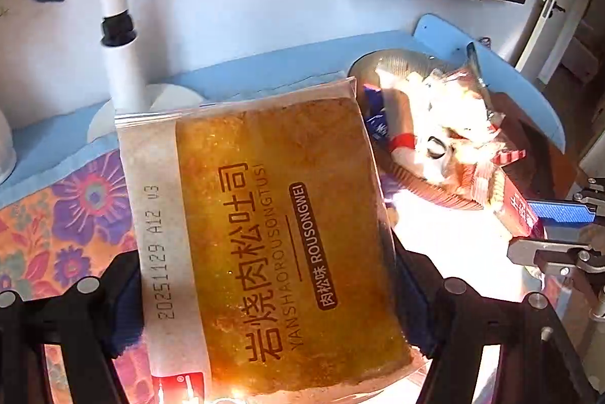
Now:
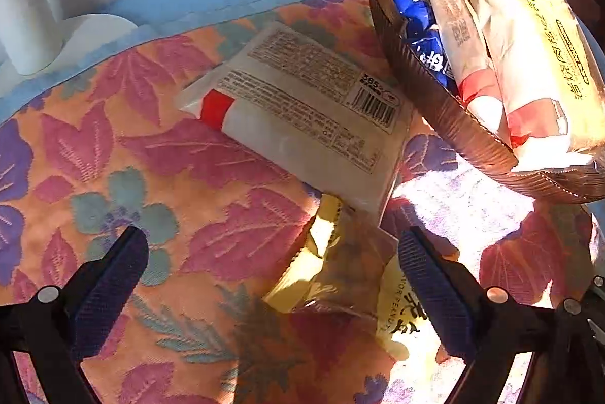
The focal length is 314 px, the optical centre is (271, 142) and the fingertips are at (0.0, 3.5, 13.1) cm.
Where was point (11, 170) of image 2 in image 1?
[127, 176]
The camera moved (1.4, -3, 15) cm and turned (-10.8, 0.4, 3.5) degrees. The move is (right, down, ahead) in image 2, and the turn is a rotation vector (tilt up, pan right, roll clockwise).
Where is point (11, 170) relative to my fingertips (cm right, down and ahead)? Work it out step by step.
Same point in image 1: (127, 176)
Lens distortion: too large to triangulate
Estimated depth ≈ 14.5 cm
Right of the camera ≈ -16.2 cm
Down from the camera ≈ 1.7 cm
From the fingertips = (right, down, depth) - fingertips = (-16.2, 1.7, 14.5) - (0.0, 3.5, 13.1) = (-16.2, -1.8, 1.4) cm
Between the fingers? no
